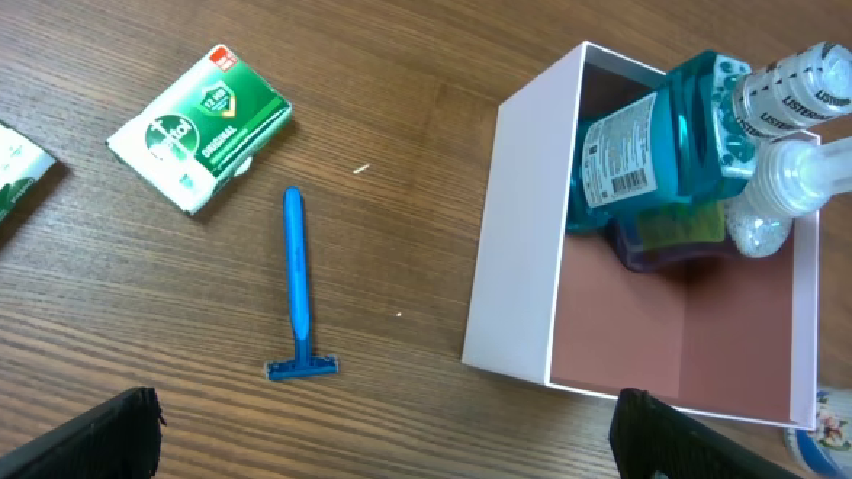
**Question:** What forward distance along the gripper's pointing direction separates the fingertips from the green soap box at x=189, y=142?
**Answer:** Roughly 18.2 centimeters.

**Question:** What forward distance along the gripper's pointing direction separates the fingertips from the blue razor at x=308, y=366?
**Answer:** Roughly 14.6 centimeters.

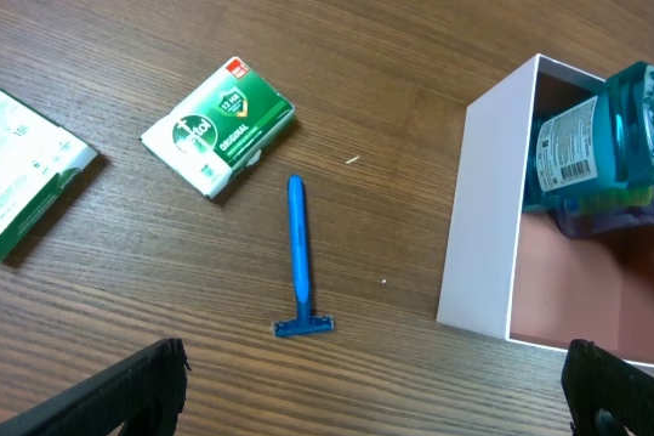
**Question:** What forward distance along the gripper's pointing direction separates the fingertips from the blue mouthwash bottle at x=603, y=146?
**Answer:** Roughly 18.1 centimeters.

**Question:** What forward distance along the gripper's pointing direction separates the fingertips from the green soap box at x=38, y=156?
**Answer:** Roughly 14.9 centimeters.

